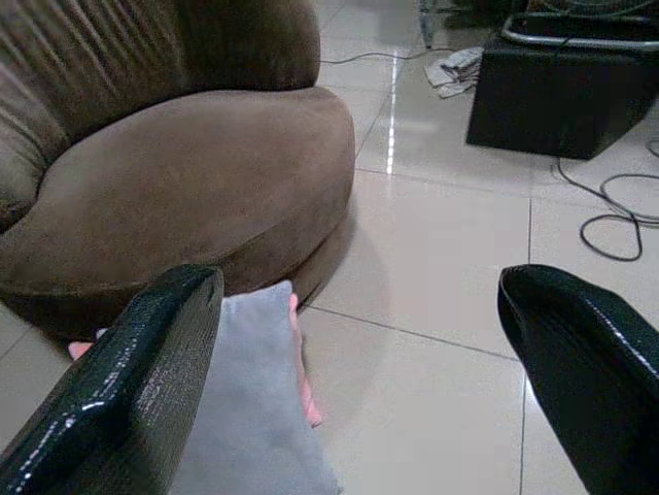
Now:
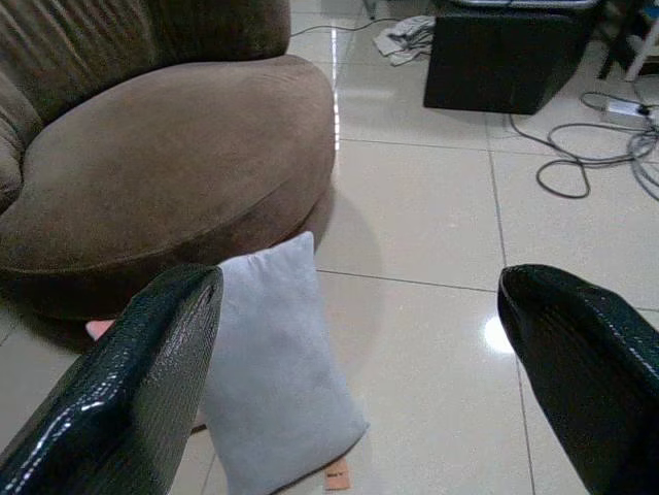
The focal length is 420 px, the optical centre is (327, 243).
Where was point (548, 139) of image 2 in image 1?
[600, 190]
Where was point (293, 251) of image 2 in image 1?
[266, 300]
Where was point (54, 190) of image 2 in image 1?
[55, 212]
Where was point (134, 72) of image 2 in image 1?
[163, 97]
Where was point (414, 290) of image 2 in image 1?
[419, 345]
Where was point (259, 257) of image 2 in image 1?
[231, 303]
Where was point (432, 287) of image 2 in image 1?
[440, 344]
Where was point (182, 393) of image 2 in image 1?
on the gripper
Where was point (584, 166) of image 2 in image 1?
[639, 224]
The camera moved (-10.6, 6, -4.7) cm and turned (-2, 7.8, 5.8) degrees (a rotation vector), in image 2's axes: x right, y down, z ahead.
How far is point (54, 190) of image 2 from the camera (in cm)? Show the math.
In image 1: (55, 212)
Lens distortion: small
Without the rotation = (55, 212) rotated by (2, -7.8, -5.8) degrees = (-38, 227)
Shift in x = -38 - 54 = -92 px
Pixels from centre = -38 - 327 = -365 px
Depth = (focal length * move right - pixels from centre * move ahead) / shift = (420 * (-10.6) - (-365) * (-4.7)) / (-92) = (-4452 - 1715.5) / (-92) = -6167.5 / (-92) = 67.0 cm
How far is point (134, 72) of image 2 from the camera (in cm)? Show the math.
In image 1: (163, 97)
Lens distortion: small
Without the rotation = (163, 97) rotated by (2, -7.8, -5.8) degrees = (74, 91)
Shift in x = 74 - 134 = -60 px
Pixels from centre = 74 - 327 = -253 px
Depth = (focal length * move right - pixels from centre * move ahead) / shift = (420 * (-10.6) - (-253) * (-4.7)) / (-60) = (-4452 - 1189.1) / (-60) = -5641.1 / (-60) = 94.0 cm
